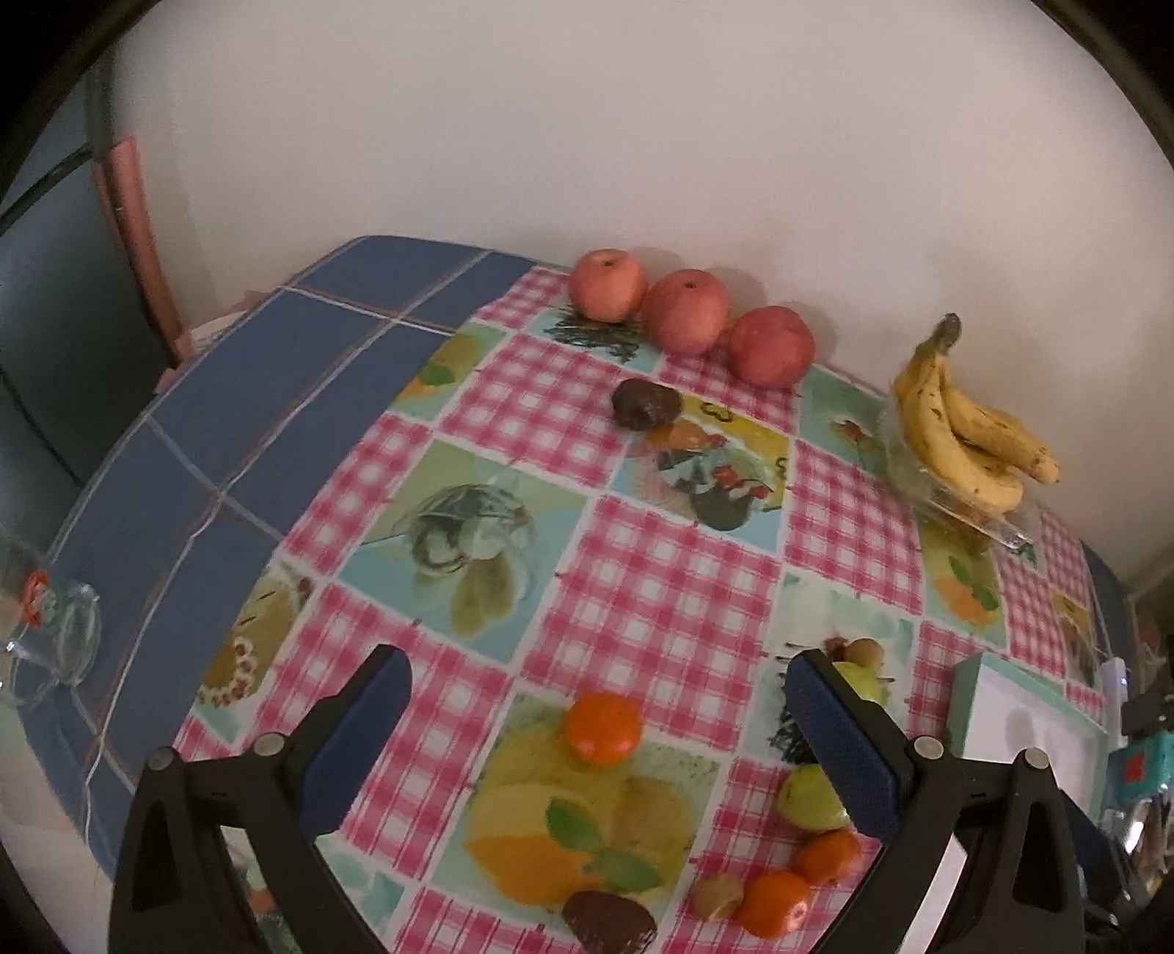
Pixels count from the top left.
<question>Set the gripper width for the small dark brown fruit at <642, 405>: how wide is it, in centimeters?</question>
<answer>3.5 cm</answer>
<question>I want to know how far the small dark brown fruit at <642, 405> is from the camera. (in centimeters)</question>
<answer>28.5 cm</answer>
